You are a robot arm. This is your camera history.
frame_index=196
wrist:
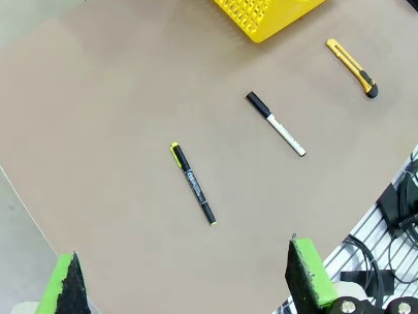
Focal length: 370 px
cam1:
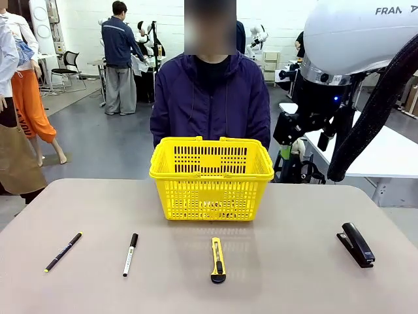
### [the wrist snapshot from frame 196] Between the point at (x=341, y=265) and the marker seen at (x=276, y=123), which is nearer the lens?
the marker seen at (x=276, y=123)

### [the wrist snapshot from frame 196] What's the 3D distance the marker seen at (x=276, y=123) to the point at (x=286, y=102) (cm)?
5.0 centimeters

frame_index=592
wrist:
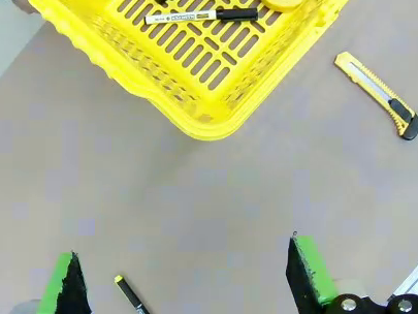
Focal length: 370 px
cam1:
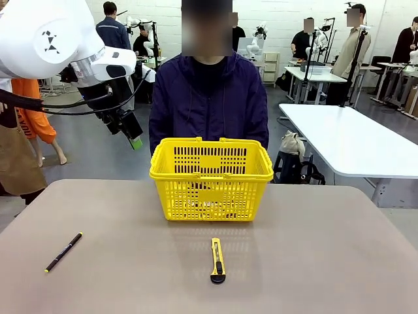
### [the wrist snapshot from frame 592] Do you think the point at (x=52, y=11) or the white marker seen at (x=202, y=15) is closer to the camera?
the point at (x=52, y=11)

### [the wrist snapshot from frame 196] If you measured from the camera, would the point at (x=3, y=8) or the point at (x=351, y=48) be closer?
the point at (x=351, y=48)

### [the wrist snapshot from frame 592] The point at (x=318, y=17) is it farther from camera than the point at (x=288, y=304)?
no

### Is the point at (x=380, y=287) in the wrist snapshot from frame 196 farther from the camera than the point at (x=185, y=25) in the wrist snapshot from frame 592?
yes

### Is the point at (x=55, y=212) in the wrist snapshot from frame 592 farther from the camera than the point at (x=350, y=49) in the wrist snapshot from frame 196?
no

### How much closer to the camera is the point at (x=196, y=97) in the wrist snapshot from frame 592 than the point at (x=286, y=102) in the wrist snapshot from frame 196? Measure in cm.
22.3 centimeters

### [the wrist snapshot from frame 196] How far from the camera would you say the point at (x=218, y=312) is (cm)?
50.9 centimeters

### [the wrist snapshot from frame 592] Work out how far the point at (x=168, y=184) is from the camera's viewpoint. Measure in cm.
45.0 centimeters

